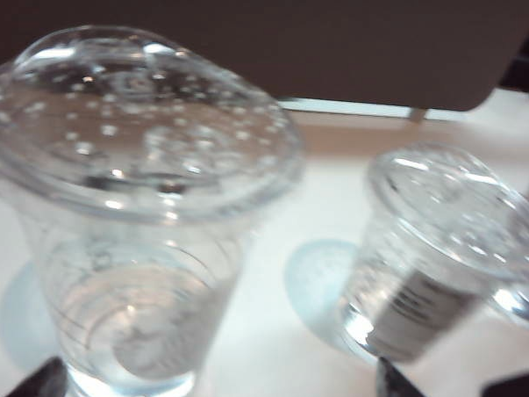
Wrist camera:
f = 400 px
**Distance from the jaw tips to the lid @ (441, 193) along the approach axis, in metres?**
0.118

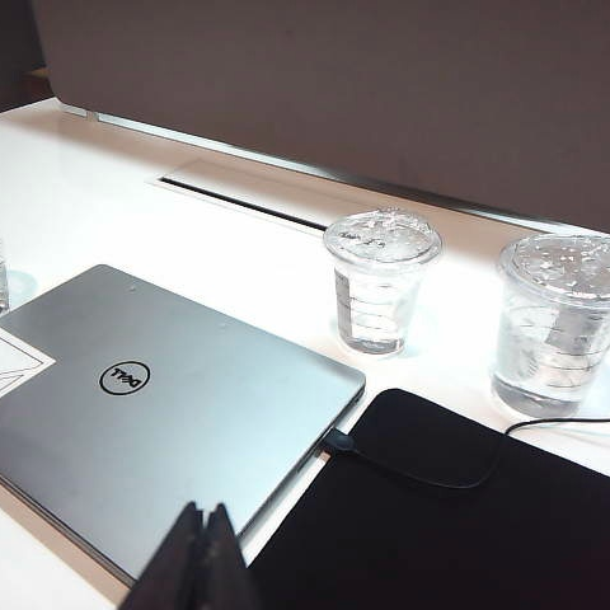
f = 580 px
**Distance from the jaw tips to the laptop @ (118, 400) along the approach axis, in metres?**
0.277

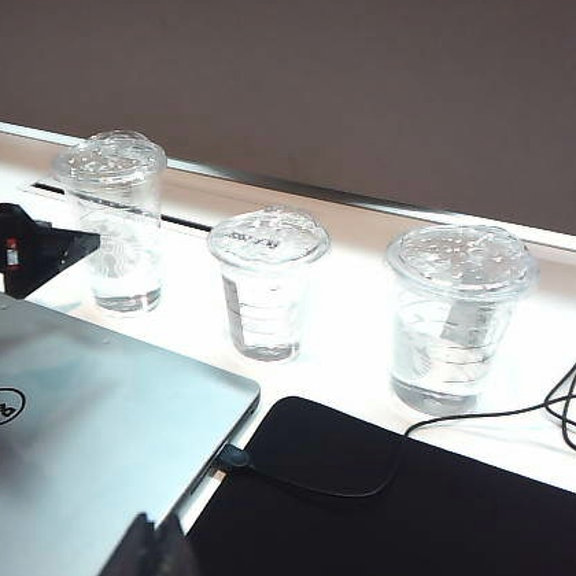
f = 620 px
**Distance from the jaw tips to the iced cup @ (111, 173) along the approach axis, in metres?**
0.416

